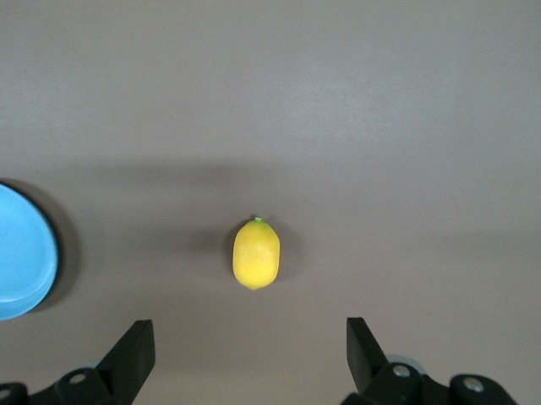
Q: How far does the camera sit from the spot at <450, 112>?
A: 40.5 cm
Q: Estimate the camera's range to the spot at <286, 261>.
A: 45.1 cm
Q: Camera-to-spot at <84, 24> range?
A: 39.2 cm
Q: Estimate how far from the lens the spot at <126, 149> is.
A: 42.2 cm
